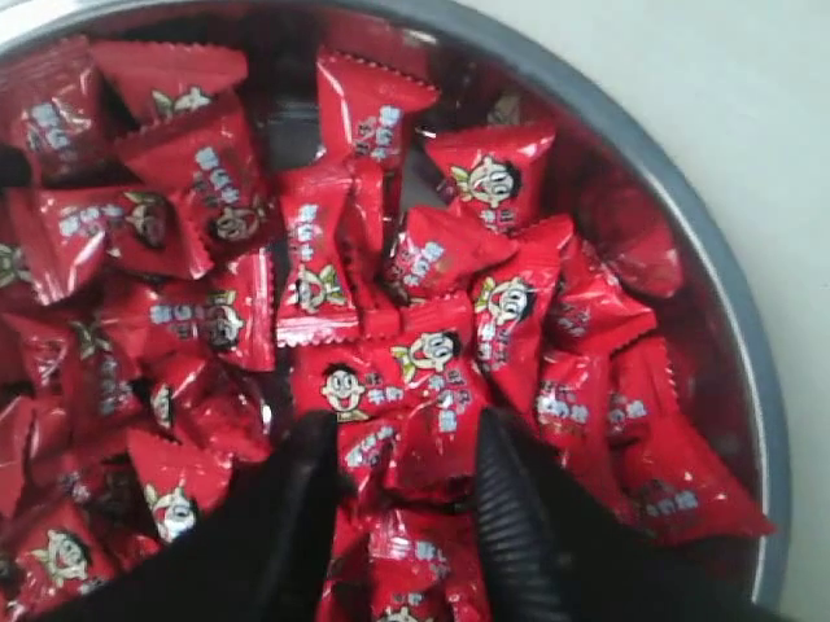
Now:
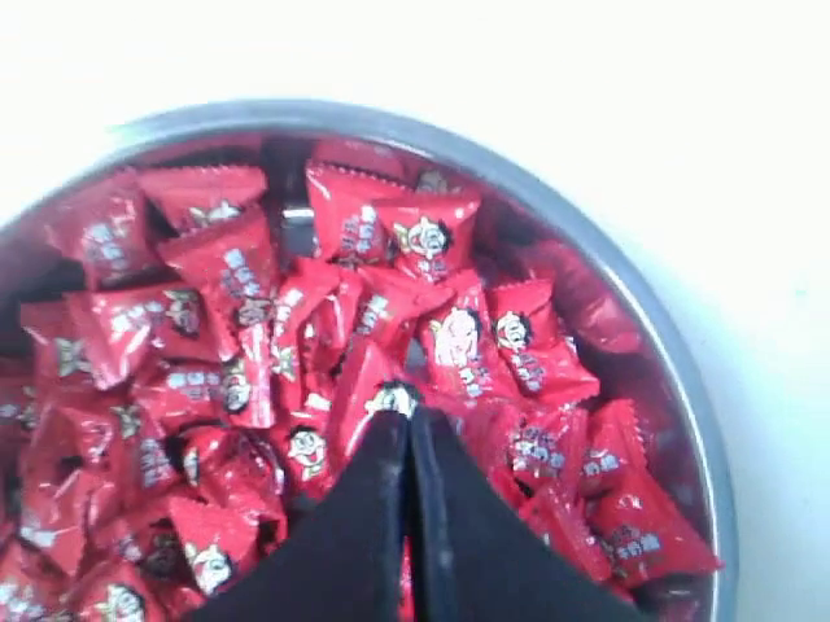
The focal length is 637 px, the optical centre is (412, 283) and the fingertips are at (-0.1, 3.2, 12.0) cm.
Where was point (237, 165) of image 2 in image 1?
[213, 43]
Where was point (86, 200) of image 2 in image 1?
[26, 74]
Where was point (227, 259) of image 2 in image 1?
[199, 159]
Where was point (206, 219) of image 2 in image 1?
[172, 108]
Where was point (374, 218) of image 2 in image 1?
[394, 122]
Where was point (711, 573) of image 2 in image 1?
[758, 536]
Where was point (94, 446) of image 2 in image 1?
[44, 365]
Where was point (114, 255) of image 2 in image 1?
[63, 145]
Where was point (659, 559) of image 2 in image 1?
[696, 518]
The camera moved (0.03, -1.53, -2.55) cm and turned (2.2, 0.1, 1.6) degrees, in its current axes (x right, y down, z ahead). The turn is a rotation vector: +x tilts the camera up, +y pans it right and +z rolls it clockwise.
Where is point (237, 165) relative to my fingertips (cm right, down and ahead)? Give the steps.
In image 1: (213, 43)
Lens distortion: small
Corrected for the turn = (213, 43) rotated by (-2.2, -0.1, -1.6) degrees = (208, 76)
Parallax in y = 76 - 165 = -89 px
Pixels from centre = 76 - 283 = -207 px
Depth = (focal length * move down - pixels from centre * move ahead) / parallax = (637 * (-1.53) - (-207) * (-2.55)) / (-89) = (-974.61 - 527.85) / (-89) = -1502.46 / (-89) = 16.9 cm
Right of the camera = (x - centre x) * depth / focal length = (237 - 412) * 16.9 / 637 = -4.6 cm
Down from the camera = (y - centre y) * depth / focal length = (165 - 283) * 16.9 / 637 = -3.1 cm
From the fingertips = (right, down, depth) - fingertips = (-4.6, -3.1, 16.9) - (-0.1, 3.2, 12.0) = (-4.5, -6.3, 4.9) cm
Between the fingers? no
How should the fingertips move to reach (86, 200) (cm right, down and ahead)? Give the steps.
In image 1: (26, 74)
Lens distortion: small
Corrected for the turn = (26, 74) rotated by (-2.2, -0.1, -1.6) degrees = (24, 111)
Parallax in y = 111 - 200 = -89 px
Pixels from centre = 111 - 283 = -172 px
Depth = (focal length * move down - pixels from centre * move ahead) / parallax = (637 * (-1.53) - (-172) * (-2.55)) / (-89) = (-974.61 - 438.6) / (-89) = -1413.21 / (-89) = 15.9 cm
Right of the camera = (x - centre x) * depth / focal length = (86 - 412) * 15.9 / 637 = -8.1 cm
Down from the camera = (y - centre y) * depth / focal length = (200 - 283) * 15.9 / 637 = -2.1 cm
From the fingertips = (right, down, depth) - fingertips = (-8.1, -2.1, 15.9) - (-0.1, 3.2, 12.0) = (-8.0, -5.3, 3.9) cm
Between the fingers? no
